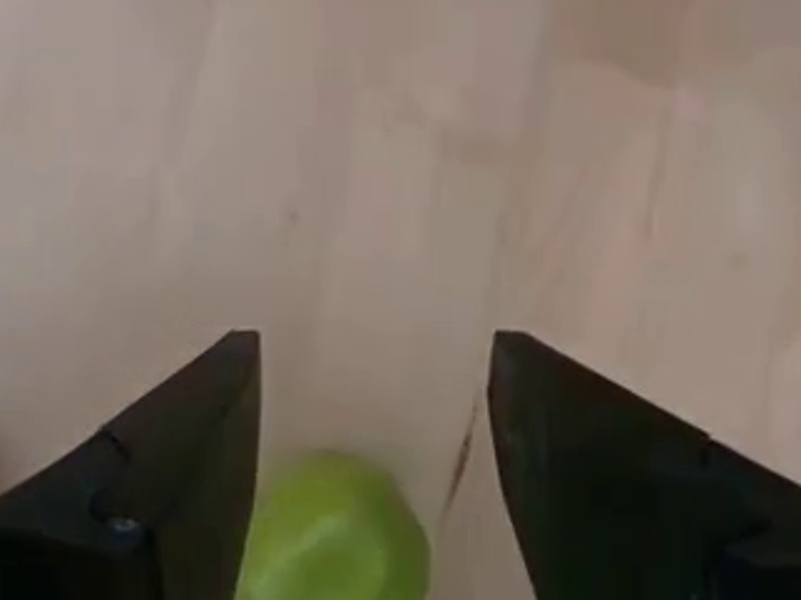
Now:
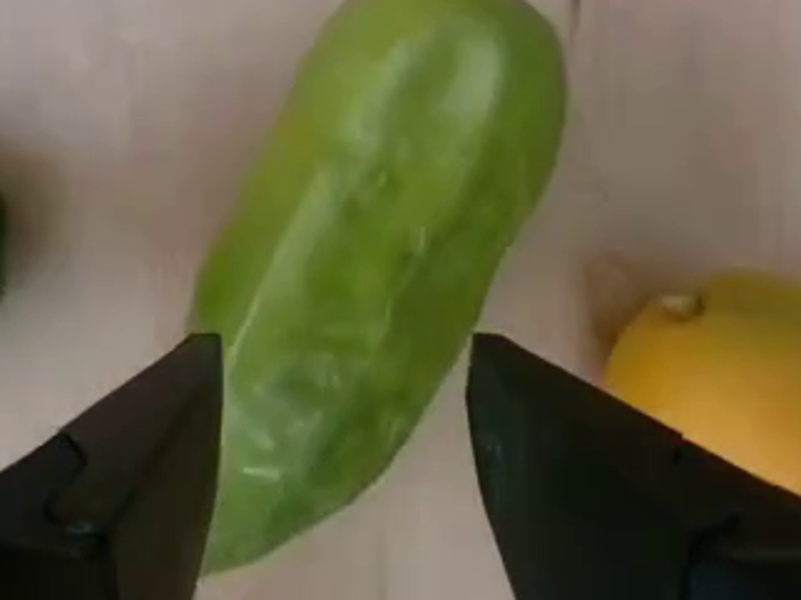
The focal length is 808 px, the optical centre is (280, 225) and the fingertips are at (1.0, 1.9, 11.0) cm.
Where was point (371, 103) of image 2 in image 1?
[280, 568]
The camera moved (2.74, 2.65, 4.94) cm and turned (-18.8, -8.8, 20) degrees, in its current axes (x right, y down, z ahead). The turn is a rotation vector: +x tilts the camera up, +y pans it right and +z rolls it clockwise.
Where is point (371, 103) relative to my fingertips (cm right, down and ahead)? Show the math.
Match in image 1: (280, 568)
Lens distortion: small
With the camera's turn undone = (280, 568) rotated by (18.8, 8.8, -20) degrees = (466, 253)
Parallax in y = 253 − 103 = 150 px
Pixels from centre = 253 − 225 = 28 px
Depth = (focal length × move down − pixels from centre × move ahead) ÷ parallax = (808 × 2.65 − 28 × 4.94) ÷ 150 = (2141.2 − 138.32) ÷ 150 = 2002.88 ÷ 150 = 13.4 cm
Right of the camera = (x − centre x) × depth ÷ focal length = (371 − 280) × 13.4 ÷ 808 = 1.5 cm
Down from the camera = (y − centre y) × depth ÷ focal length = (103 − 225) × 13.4 ÷ 808 = -2.0 cm
From the fingertips = (right, down, depth) − fingertips = (1.5, -2.0, 13.4) − (1.0, 1.9, 11.0) = (0.5, -3.9, 2.4) cm
If I closed now, would that point be between the fingertips? no
